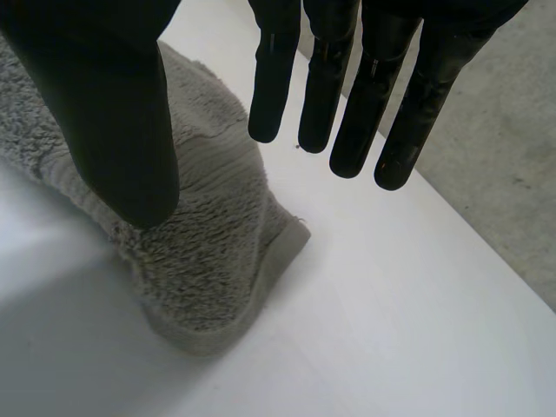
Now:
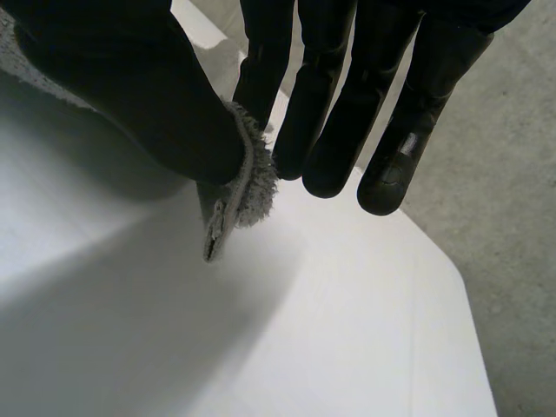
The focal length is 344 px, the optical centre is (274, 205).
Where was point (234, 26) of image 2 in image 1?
hidden
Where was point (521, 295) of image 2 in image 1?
out of view
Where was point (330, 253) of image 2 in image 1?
[451, 315]
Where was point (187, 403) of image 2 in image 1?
out of view
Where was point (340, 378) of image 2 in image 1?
out of view
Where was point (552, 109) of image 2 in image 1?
out of view
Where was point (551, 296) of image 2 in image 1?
out of view
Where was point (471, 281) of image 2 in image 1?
out of view
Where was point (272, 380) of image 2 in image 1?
out of view
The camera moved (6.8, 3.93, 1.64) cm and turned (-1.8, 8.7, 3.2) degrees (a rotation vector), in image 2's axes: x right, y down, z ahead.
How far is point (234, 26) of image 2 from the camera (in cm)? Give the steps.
In image 1: hidden, so can't triangulate
Estimated depth ≈ 66.9 cm
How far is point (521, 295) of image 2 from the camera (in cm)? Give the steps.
In image 1: out of view, so can't triangulate
Estimated depth ≈ 62.2 cm
